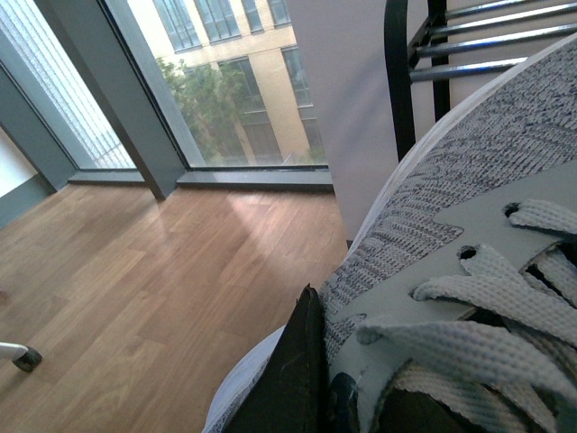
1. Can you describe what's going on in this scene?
A grey knit shoe is seen very close up on the right, in a room with a wood-look floor. Daylight comes in through tall windows, and a tan building and some greenery are visible outside.
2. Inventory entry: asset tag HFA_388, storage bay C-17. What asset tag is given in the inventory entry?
The asset tag is HFA_388.
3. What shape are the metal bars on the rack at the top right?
They are long, thin and straight, like rods.
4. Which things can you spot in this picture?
I can see a grey knit shoe with laces, a wood-look floor, large windows, a rack with metal bars, a caster wheel, and a tree and building outside.
5. Compute the depth of the spot at column 346, row 22 in camera coordinates. Give it in millimeters.
465 mm
6. I want to know how far the point at column 488, row 162 is from the camera. Give it in millimeters.
92 mm
7. Now find how far the point at column 488, row 162 is from the spot at column 346, row 22. Give it in millimeters.
446 mm
8. Which is nearer to us in this shot, the light wooden floor at column 134, row 271 or the spot at column 43, row 386?
the spot at column 43, row 386
